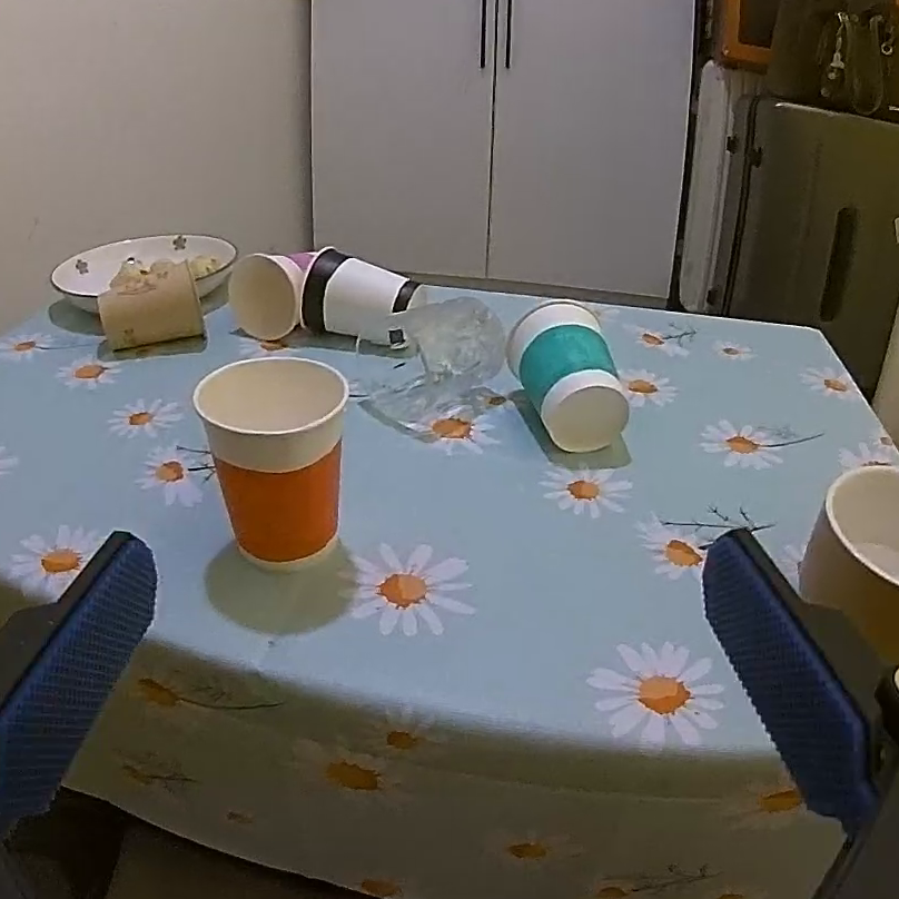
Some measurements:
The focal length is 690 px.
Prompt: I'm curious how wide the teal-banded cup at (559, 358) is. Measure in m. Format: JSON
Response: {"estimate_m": 0.059}

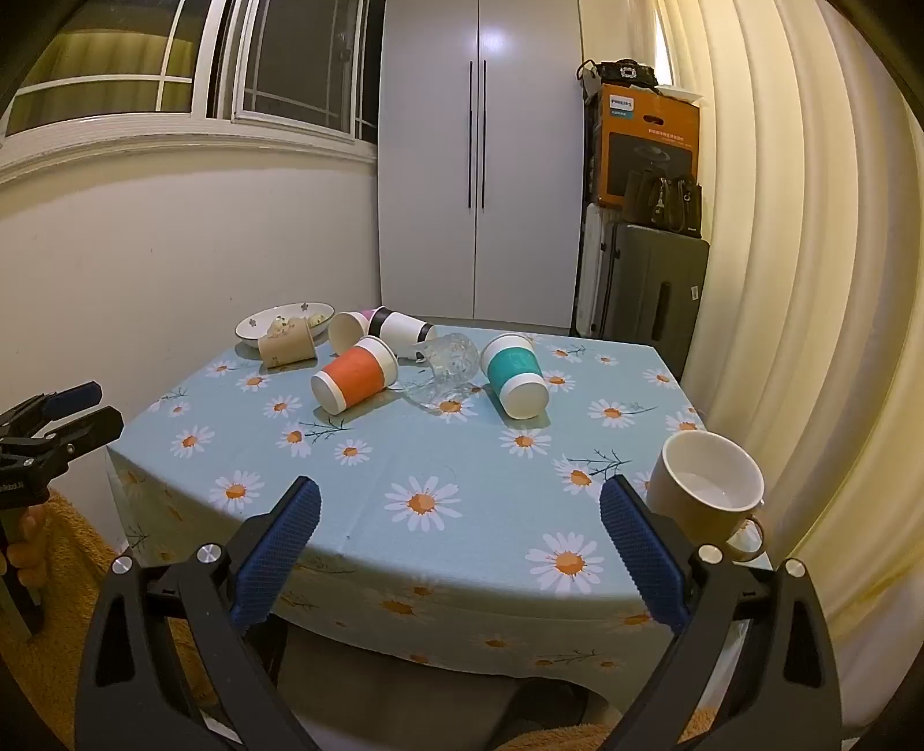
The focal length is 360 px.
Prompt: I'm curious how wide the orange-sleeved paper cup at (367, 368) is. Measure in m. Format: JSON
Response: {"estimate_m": 0.061}

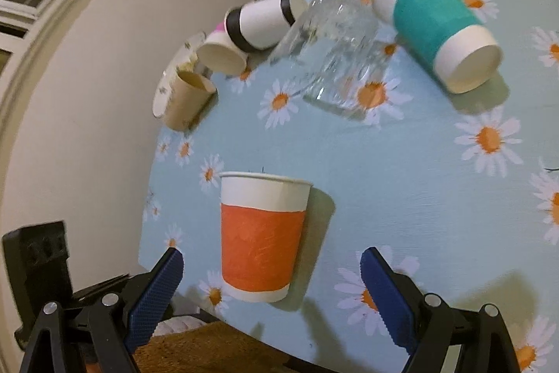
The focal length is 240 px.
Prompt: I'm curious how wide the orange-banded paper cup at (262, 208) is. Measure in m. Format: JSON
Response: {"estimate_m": 0.057}

